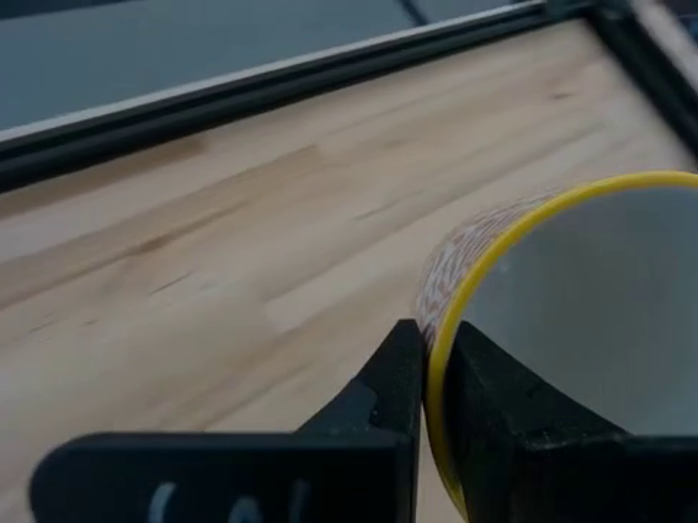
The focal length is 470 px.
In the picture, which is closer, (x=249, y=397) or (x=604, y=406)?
(x=604, y=406)

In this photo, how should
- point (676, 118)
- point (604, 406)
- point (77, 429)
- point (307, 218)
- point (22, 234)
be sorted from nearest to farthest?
1. point (604, 406)
2. point (77, 429)
3. point (22, 234)
4. point (307, 218)
5. point (676, 118)

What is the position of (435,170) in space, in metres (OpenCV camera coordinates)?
(0.073, -0.077, 0.392)

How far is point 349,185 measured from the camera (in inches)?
14.26

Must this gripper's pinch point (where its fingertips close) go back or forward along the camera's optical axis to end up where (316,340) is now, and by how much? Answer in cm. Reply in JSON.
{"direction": "forward", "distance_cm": 20.1}

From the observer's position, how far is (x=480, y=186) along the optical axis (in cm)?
39.9

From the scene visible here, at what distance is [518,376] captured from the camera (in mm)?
74

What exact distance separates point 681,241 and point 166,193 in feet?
0.97

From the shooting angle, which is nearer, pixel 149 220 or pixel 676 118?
pixel 149 220

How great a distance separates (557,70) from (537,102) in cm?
6.8

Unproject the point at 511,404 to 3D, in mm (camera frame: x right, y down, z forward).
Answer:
(23, 20, 65)

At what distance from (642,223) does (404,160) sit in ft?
0.95

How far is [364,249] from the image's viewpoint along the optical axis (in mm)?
345

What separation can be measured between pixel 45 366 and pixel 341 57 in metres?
0.30

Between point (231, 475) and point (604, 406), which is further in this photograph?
point (604, 406)

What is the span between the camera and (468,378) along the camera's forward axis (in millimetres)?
78

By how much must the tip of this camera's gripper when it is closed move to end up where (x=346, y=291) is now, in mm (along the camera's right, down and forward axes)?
(-22, 1, 220)

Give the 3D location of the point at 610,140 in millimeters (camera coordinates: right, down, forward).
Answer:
(279, -130, 478)

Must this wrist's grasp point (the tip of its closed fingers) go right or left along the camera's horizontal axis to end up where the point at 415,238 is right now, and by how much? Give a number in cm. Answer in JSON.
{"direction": "right", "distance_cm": 3.0}

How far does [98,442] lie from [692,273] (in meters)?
0.12

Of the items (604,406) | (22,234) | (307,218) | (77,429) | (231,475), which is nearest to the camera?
(231,475)

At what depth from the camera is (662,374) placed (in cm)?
11.9

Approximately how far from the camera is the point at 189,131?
340 millimetres

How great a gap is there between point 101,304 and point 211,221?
82 mm

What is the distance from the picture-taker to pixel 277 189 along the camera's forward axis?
344mm

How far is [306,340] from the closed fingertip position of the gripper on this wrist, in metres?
0.21

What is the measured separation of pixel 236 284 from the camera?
31.0 cm
